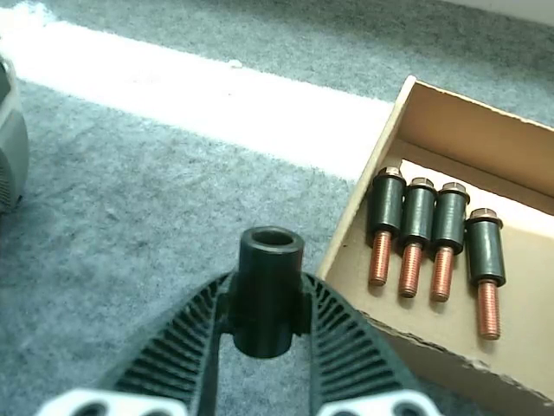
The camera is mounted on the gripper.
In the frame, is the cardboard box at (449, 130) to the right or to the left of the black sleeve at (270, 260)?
right
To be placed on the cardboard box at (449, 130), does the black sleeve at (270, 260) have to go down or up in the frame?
up
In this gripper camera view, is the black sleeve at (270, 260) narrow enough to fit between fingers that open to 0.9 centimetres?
No
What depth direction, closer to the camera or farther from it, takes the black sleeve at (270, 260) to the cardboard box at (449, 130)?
farther
